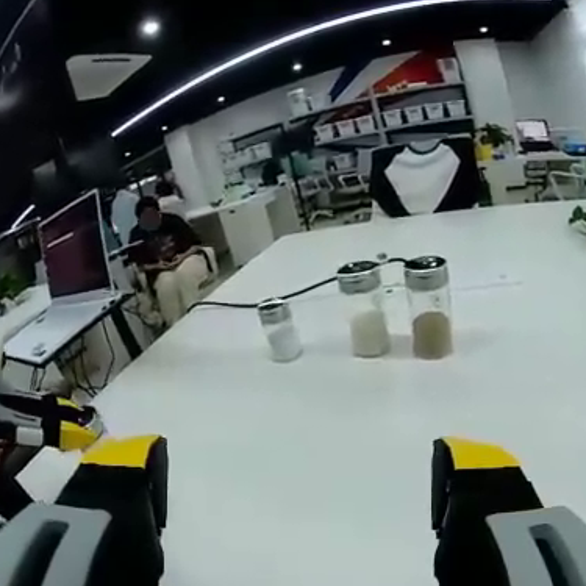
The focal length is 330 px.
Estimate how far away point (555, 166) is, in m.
2.230
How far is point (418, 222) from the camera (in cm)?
100.1
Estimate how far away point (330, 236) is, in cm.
110.1
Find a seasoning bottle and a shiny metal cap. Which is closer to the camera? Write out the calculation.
Seasoning bottle: at (360, 283), depth ≈ 40.2 cm
Shiny metal cap: at (425, 272), depth ≈ 35.8 cm
Depths: 35.8 < 40.2
Closer to the camera: shiny metal cap
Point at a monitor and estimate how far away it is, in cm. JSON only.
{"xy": [72, 236], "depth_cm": 66.0}
